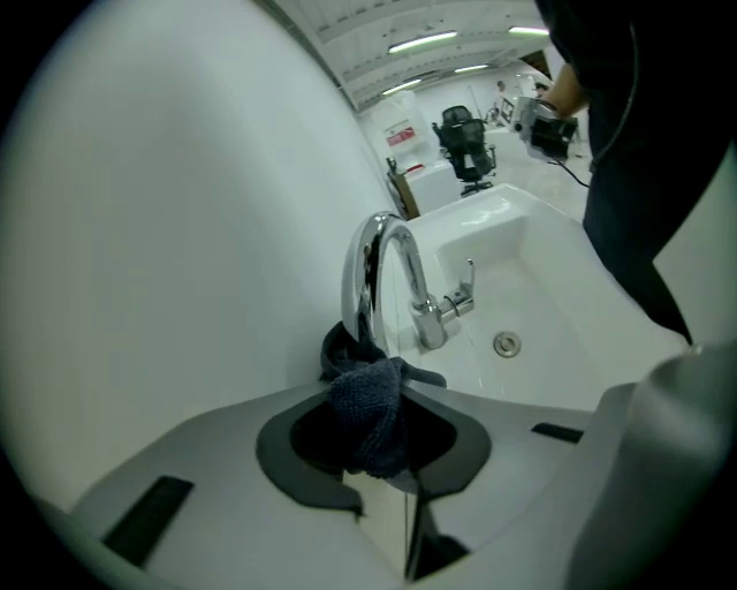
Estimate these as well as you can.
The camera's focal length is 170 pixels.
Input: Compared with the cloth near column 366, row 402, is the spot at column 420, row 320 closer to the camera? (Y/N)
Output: N
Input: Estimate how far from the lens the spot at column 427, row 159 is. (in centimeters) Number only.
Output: 82.5
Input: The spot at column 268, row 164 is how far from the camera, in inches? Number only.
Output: 5.7
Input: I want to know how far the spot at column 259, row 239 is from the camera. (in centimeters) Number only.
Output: 12.1
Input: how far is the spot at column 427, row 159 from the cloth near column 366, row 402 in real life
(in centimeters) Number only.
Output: 117.2
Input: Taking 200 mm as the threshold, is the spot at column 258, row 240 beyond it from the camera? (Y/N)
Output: N
